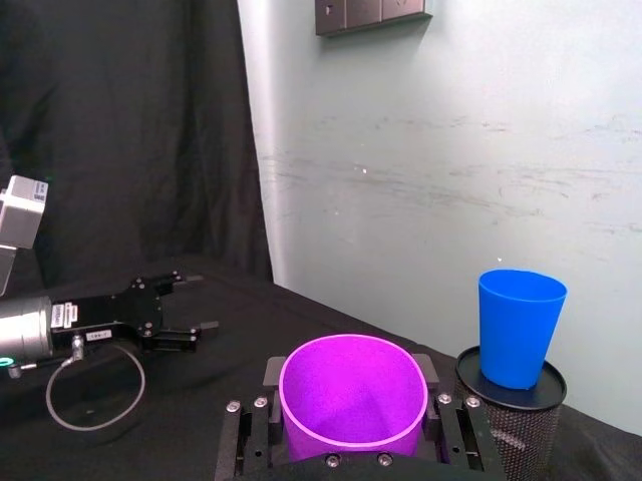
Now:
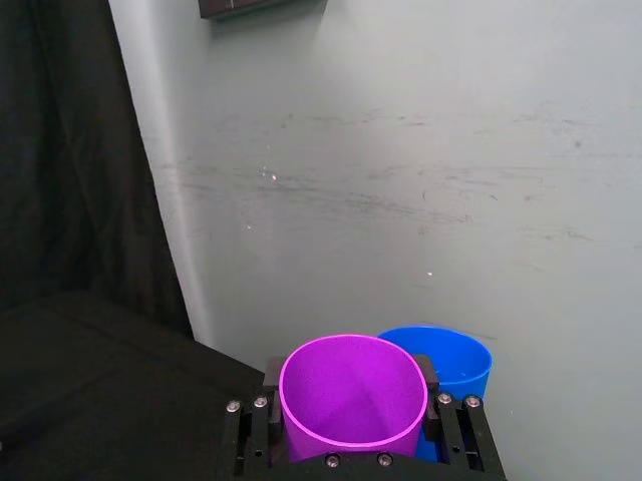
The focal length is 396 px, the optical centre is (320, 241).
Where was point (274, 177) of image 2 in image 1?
[364, 171]
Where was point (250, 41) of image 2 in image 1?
[355, 55]
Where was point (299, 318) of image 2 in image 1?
[374, 295]
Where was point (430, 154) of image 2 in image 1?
[509, 156]
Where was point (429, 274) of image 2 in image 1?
[499, 259]
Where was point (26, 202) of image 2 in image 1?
[166, 180]
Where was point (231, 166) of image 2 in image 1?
[326, 160]
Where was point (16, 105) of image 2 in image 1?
[168, 103]
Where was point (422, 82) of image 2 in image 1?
[507, 95]
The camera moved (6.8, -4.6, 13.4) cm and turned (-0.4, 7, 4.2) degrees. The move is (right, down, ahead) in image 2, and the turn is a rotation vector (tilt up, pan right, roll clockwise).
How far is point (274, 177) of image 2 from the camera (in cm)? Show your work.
Match in image 1: (364, 171)
Lens distortion: small
With the camera's turn undone = (364, 171) rotated by (0.4, -7, -4.2) degrees = (310, 167)
Parallax in x = 310 - 274 = 36 px
Pixels from centre = 310 - 320 = -10 px
Depth = (focal length × move right - pixels from centre × move ahead) / parallax = (396 × 6.8 - (-10) × 13.4) / 36 = (2692.8 - (-134)) / 36 = 2826.8 / 36 = 78.5 cm
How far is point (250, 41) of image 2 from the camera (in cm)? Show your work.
Match in image 1: (355, 55)
Lens distortion: small
With the camera's turn undone = (355, 55) rotated by (0.4, -7, -4.2) degrees = (293, 52)
Parallax in x = 293 - 250 = 43 px
Pixels from centre = 293 - 320 = -27 px
Depth = (focal length × move right - pixels from centre × move ahead) / parallax = (396 × 6.8 - (-27) × 13.4) / 43 = (2692.8 - (-361.8)) / 43 = 3054.6 / 43 = 71.0 cm
